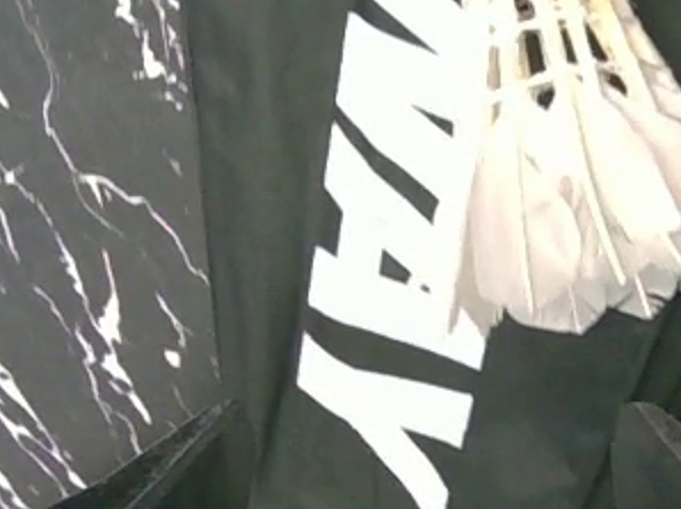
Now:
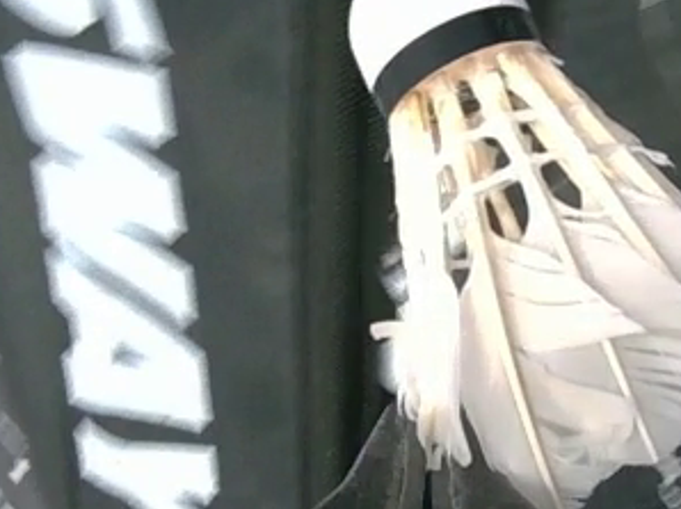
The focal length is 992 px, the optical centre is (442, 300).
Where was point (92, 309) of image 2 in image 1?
[357, 211]
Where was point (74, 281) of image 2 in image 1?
[347, 173]
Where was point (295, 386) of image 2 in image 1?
[628, 350]
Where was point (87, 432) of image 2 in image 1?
[308, 343]
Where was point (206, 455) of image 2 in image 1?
[463, 396]
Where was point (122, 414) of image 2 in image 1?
[363, 332]
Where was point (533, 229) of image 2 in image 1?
out of view
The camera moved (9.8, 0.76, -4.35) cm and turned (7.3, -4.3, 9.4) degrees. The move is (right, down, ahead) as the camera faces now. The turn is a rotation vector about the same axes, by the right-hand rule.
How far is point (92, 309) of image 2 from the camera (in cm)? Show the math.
In image 1: (357, 211)
Lens distortion: small
With the camera's turn undone = (357, 211) rotated by (-7.3, 4.3, -9.4) degrees = (429, 346)
Disparity in x = 429 - 92 = 337 px
Pixels from centre = 429 - 442 = -13 px
Depth = (focal length * move right - pixels from centre * move ahead) / disparity = (992 * 9.8 - (-13) * (-4.35)) / 337 = (9721.6 - 56.55) / 337 = 9665.05 / 337 = 28.7 cm
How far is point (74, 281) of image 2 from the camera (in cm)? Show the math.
In image 1: (347, 173)
Lens distortion: small
With the camera's turn undone = (347, 173) rotated by (-7.3, 4.3, -9.4) degrees = (413, 311)
Disparity in x = 413 - 74 = 339 px
Pixels from centre = 413 - 442 = -29 px
Depth = (focal length * move right - pixels from centre * move ahead) / disparity = (992 * 9.8 - (-29) * (-4.35)) / 339 = (9721.6 - 126.15) / 339 = 9595.45 / 339 = 28.3 cm
